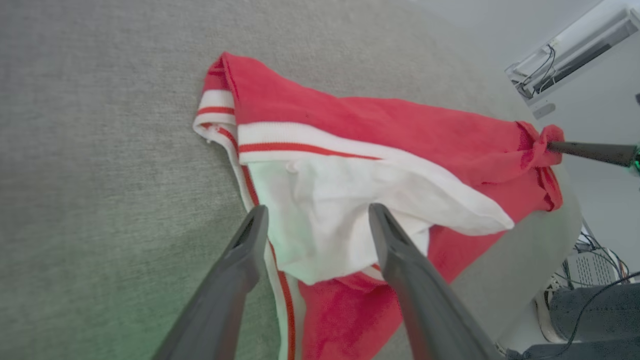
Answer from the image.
<question>I'd like to know the distance between the surface at 71,209 and the surface at 325,86. Answer in inches. Return JSON.</question>
<answer>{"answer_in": 6.3}</answer>
<question>I'd like to know the distance between the surface at 39,241 and the surface at 95,108. Answer in inches. Return JSON.</question>
<answer>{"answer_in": 2.4}</answer>
<question>I'd like to know the distance between the surface at 488,302 and the surface at 65,288. Answer in inches. Return JSON.</question>
<answer>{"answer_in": 10.9}</answer>
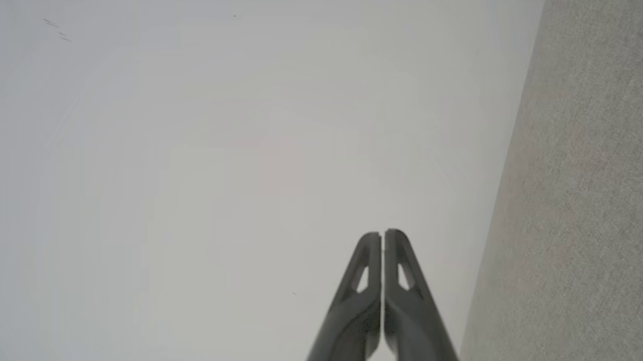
<question>I'd like to know the distance between the surface at 7,207 and the surface at 76,261. Answer in inches. Return JSON.</question>
<answer>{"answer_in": 5.1}</answer>
<question>I'd like to know the distance between the surface at 105,145 and the surface at 605,339. Answer in inches. Return JSON.</question>
<answer>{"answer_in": 25.0}</answer>
<question>I'd like to know the distance between the surface at 183,111 and the surface at 21,34. Answer in inches. Return JSON.</question>
<answer>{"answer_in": 8.7}</answer>
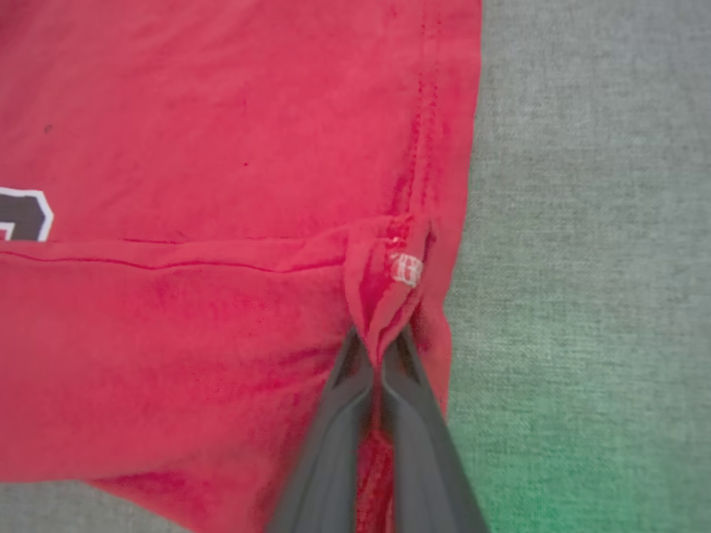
<question>I'd like to know the distance between the surface at 551,73 and the surface at 518,411. Answer in inches. Return JSON.</question>
<answer>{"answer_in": 4.1}</answer>
<question>I'd like to know the distance between the surface at 255,126 and the surface at 335,255. Answer in inches. Return JSON.</question>
<answer>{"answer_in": 2.2}</answer>
<question>I'd like to know the distance between the surface at 540,446 and the surface at 384,105. Answer in inches. Return JSON.</question>
<answer>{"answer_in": 4.2}</answer>
